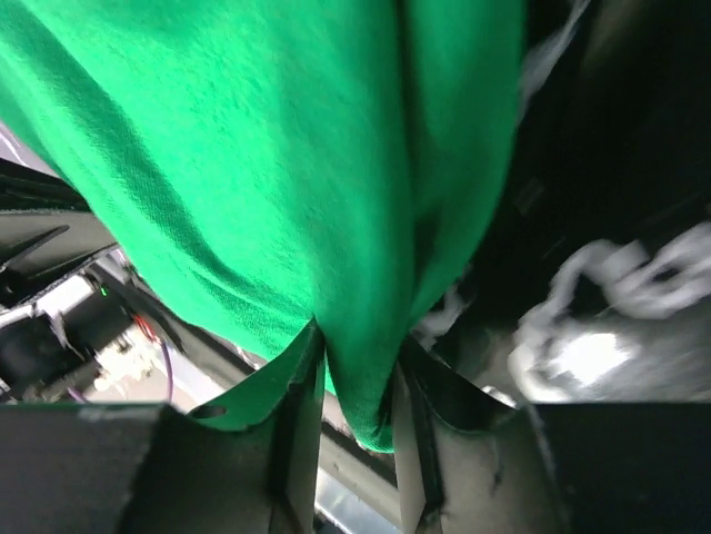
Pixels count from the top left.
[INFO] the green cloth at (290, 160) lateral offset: Left 1.4 centimetres.
